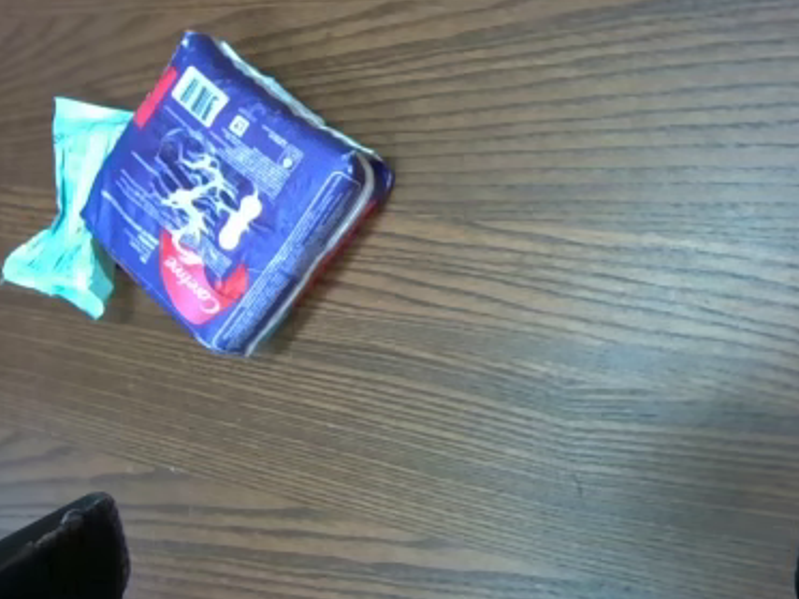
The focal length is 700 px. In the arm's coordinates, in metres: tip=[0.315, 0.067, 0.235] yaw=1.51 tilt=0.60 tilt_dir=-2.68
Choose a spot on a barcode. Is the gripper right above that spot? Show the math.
Barcode: pixel (202, 99)
Where the gripper would land: (630, 396)
Gap right in the picture ≈ -0.203 m
Gap up in the picture ≈ 0.147 m
Picture right, in the arm's axes = (cos(yaw), sin(yaw)) = (cos(1.51), sin(1.51)) = (0.061, 0.998)
Picture up, in the arm's axes = (-sin(yaw), cos(yaw)) = (-0.998, 0.061)
Move = gap right * picture right + gap up * picture up = -0.203 * (0.061, 0.998) + 0.147 * (-0.998, 0.061) = (-0.159, -0.194) m
Goal = tip + move = (0.315, 0.067) + (-0.159, -0.194) = (0.156, -0.127) m
Length of the move = sqrt((-0.159)^2 + (-0.194)^2) = 0.251 m
Lined up (within 0.02 m)? 0.251 >= 0.02, so no
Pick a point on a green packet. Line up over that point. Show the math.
Green packet: pixel (61, 267)
Where the gripper would land: (630, 396)
Gap right in the picture ≈ -0.328 m
Gap up in the picture ≈ 0.068 m
Picture right, in the arm's axes = (cos(yaw), sin(yaw)) = (cos(1.51), sin(1.51)) = (0.061, 0.998)
Picture up, in the arm's axes = (-sin(yaw), cos(yaw)) = (-0.998, 0.061)
Move = gap right * picture right + gap up * picture up = -0.328 * (0.061, 0.998) + 0.068 * (-0.998, 0.061) = (-0.088, -0.323) m
Goal = tip + move = (0.315, 0.067) + (-0.088, -0.323) = (0.227, -0.256) m
Length of the move = sqrt((-0.088)^2 + (-0.323)^2) = 0.335 m
Lined up to begin with (within 0.02 m)? 0.335 >= 0.02, so no
